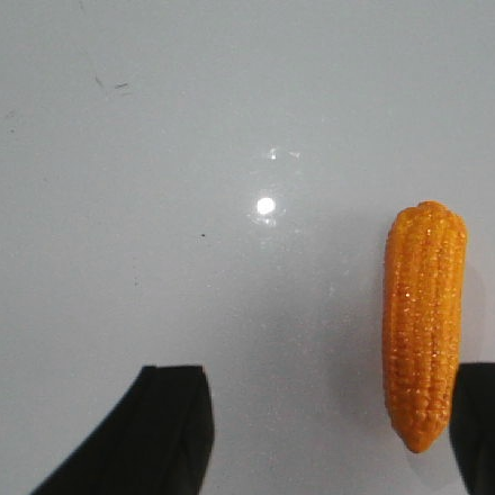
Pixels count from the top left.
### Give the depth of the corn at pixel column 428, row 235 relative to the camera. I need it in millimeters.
308 millimeters from the camera.

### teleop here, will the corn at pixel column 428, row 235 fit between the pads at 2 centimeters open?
No.

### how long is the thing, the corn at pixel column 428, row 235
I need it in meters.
Approximately 0.137 meters.

